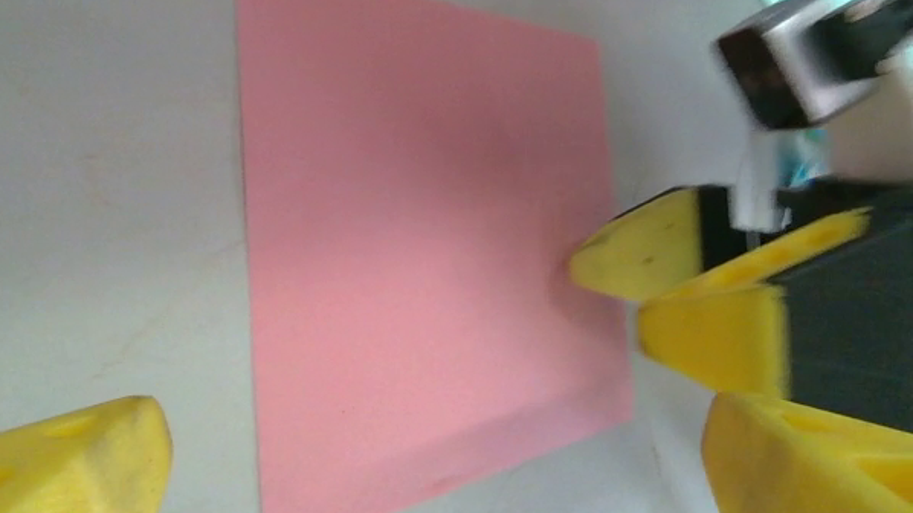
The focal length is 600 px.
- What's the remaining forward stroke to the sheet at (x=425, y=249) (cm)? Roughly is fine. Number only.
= 13
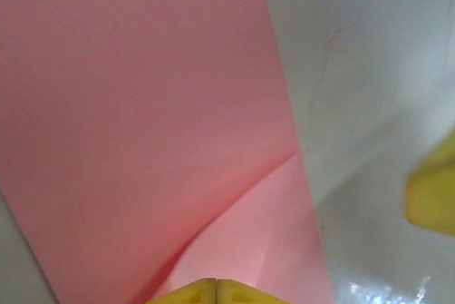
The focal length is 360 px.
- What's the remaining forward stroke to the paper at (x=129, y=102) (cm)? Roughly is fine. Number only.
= 3
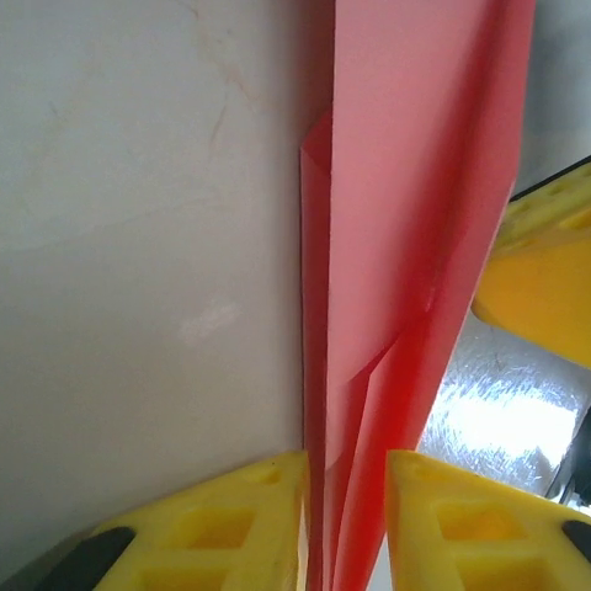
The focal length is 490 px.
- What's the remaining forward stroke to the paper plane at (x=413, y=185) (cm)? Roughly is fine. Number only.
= 4
